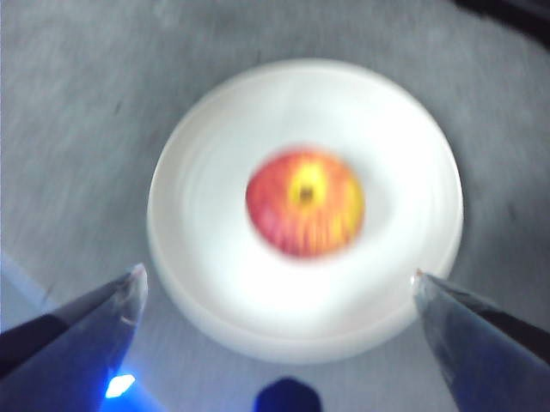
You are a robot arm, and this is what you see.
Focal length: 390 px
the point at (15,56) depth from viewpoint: 34.3cm.
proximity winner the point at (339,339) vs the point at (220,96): The point at (339,339).
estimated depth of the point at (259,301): 25.8cm.
